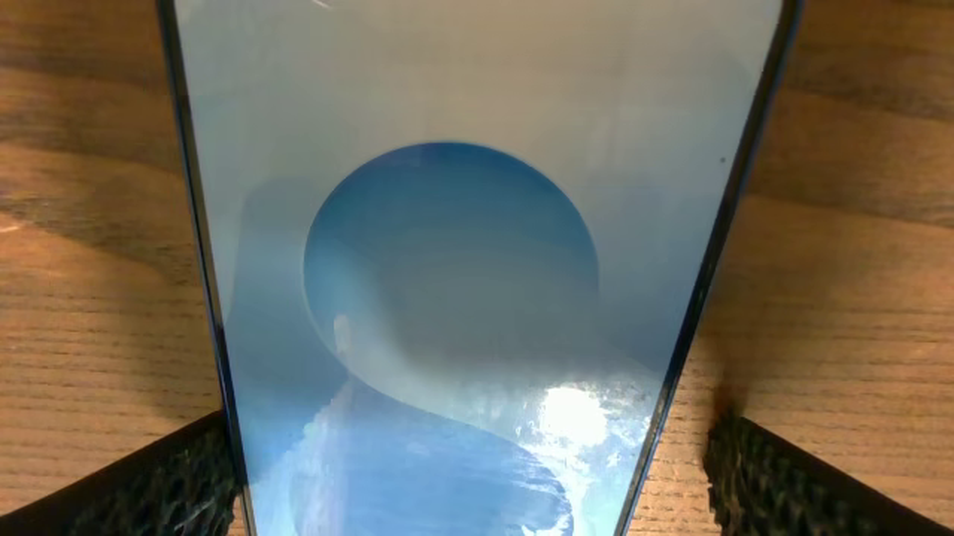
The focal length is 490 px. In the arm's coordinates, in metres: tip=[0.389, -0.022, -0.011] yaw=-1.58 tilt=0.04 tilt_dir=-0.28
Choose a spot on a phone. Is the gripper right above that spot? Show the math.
Phone: pixel (468, 158)
Going straight down, the gripper lands at: (476, 437)
Gap right in the picture ≈ -0.002 m
Gap up in the picture ≈ 0.055 m
Picture right, in the arm's axes = (cos(yaw), sin(yaw)) = (cos(-1.58), sin(-1.58)) = (-0.009, -1.000)
Picture up, in the arm's axes = (-sin(yaw), cos(yaw)) = (1.000, -0.009)
Move = gap right · picture right + gap up · picture up = -0.002 · (-0.009, -1.000) + 0.055 · (1.000, -0.009) = (0.055, 0.002) m
New position = tip + move = (0.389, -0.022) + (0.055, 0.002) = (0.444, -0.020) m
Length of the move = √(0.055² + 0.002²) = 0.055 m
Lined up (within 0.02 m)? 0.055 ≥ 0.02, so no
